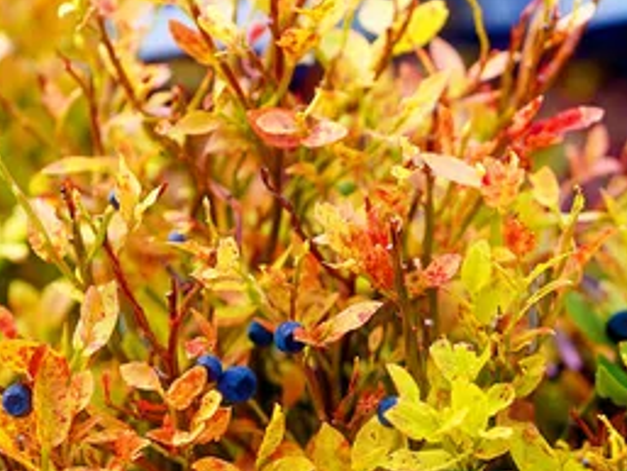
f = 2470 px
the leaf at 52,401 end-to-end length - 23 mm
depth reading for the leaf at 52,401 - 579 mm
